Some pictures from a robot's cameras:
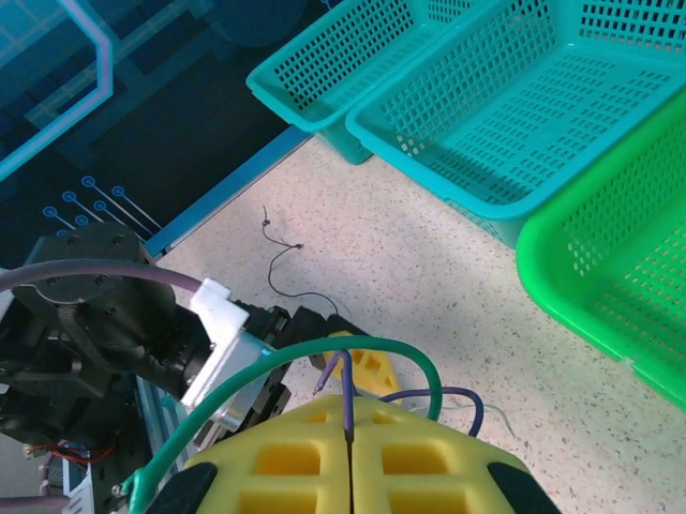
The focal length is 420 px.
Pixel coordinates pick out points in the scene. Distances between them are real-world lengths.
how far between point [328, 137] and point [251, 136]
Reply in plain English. The distance of point [328, 137] from point [251, 136] is about 258 millimetres.
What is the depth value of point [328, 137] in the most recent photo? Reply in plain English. Point [328, 137] in the most recent photo appears at a camera distance of 517 millimetres.
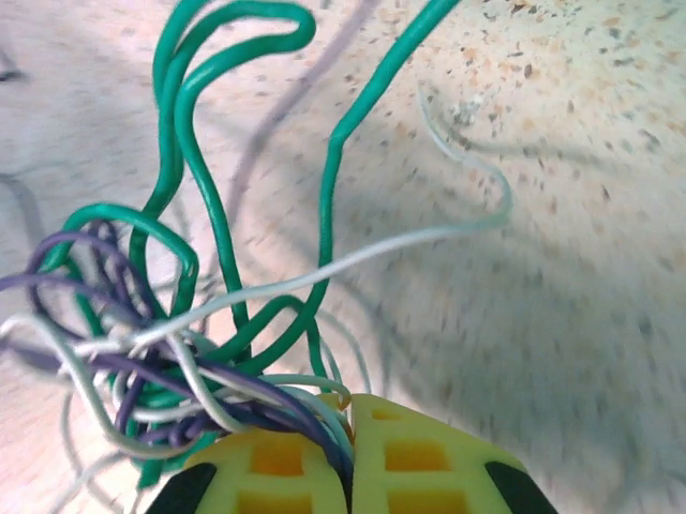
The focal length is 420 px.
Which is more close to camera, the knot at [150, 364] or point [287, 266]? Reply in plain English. Looking at the knot at [150, 364] and point [287, 266], what sits nearer the lens is the knot at [150, 364].
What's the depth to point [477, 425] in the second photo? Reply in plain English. In camera coordinates, point [477, 425] in the second photo has a depth of 114 millimetres.
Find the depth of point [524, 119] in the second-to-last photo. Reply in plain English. From the lens, point [524, 119] in the second-to-last photo is about 499 millimetres away.
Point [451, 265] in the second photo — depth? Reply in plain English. The distance from the camera to point [451, 265] in the second photo is 119 millimetres.
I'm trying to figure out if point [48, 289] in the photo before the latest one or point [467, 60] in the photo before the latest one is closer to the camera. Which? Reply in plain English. Of point [48, 289] in the photo before the latest one and point [467, 60] in the photo before the latest one, the shallower in depth is point [48, 289] in the photo before the latest one.
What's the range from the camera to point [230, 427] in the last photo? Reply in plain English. The distance from the camera to point [230, 427] in the last photo is 70 millimetres.
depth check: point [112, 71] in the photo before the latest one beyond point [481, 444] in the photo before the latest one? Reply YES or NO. YES
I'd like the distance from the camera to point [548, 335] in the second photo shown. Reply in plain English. Seen from the camera, point [548, 335] in the second photo shown lies at a depth of 109 millimetres.
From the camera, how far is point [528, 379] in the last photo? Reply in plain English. The z-distance from the camera to point [528, 379] in the last photo is 110 millimetres.
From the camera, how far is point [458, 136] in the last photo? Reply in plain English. Point [458, 136] in the last photo appears at a camera distance of 120 millimetres.
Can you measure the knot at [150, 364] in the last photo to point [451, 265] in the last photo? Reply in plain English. The distance of the knot at [150, 364] in the last photo from point [451, 265] in the last photo is about 81 millimetres.
